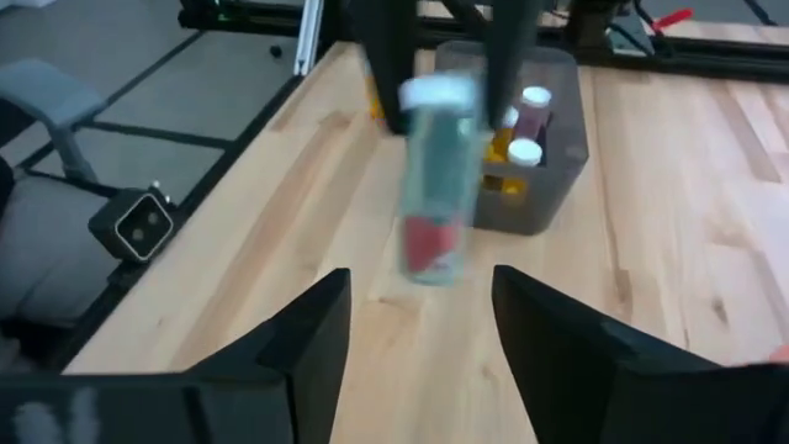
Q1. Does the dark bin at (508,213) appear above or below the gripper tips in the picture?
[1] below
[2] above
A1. [2]

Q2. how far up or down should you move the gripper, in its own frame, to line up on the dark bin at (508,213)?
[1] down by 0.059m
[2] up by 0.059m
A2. [1]

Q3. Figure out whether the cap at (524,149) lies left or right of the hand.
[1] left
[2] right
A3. [2]

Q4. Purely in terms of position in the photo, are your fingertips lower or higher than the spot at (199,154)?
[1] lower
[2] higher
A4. [1]

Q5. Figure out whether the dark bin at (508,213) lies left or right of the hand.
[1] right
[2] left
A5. [1]

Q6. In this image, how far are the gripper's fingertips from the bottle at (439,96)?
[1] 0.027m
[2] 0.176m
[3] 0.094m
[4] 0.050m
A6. [4]

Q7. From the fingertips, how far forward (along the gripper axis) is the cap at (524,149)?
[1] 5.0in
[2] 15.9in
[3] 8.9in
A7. [3]

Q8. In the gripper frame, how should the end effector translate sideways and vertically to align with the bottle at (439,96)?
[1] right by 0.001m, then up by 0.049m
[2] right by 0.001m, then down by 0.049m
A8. [1]

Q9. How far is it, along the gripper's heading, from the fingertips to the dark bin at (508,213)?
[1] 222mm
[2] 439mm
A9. [1]

